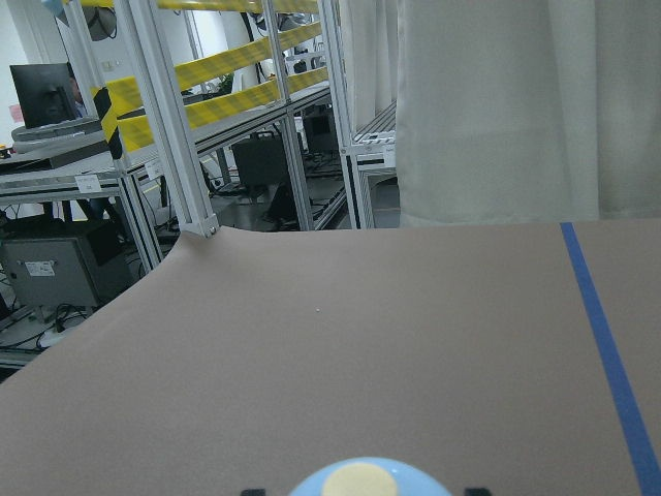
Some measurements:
From where this photo was taken, how far away is point column 471, row 351?
a: 58.8cm
b: 30.6cm
c: 16.0cm
d: 8.3cm
Answer: b: 30.6cm
Who's farther from the camera here, point column 516, row 308 or point column 496, row 438?
a: point column 496, row 438
b: point column 516, row 308
Answer: b: point column 516, row 308
Which object lies further away from the lens, point column 644, row 236 or point column 438, row 109?
a: point column 438, row 109
b: point column 644, row 236
Answer: a: point column 438, row 109
Please tell me the depth of point column 310, row 446 as seen from the camera.
a: 44.3cm
b: 25.7cm
Answer: b: 25.7cm
Please tell me the depth of point column 314, row 463 as seen from the camera.
a: 24.6cm
b: 14.4cm
Answer: a: 24.6cm
